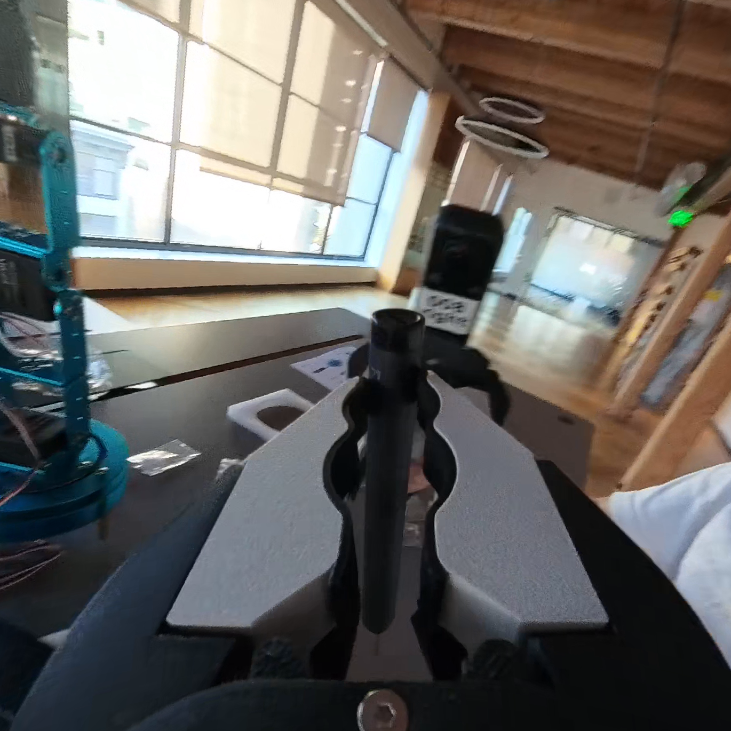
### How much further away from here is pixel (98, 370) than pixel (590, 647)?
about 54.8 centimetres

### distance camera pixel (479, 573)
about 6.6 centimetres

### Is the camera more than 45 centimetres away from the dark table near (172, 398)?
yes

### how much farther is pixel (41, 232) compared to the black pen-shaped screwdriver near (386, 487)
about 14.4 centimetres

### Estimate the distance between the camera and pixel (618, 511).
about 37.5 centimetres

### How far is it from the dark table near (172, 398) over to the black pen-shaped screwdriver near (386, 487)?
about 52.6 centimetres

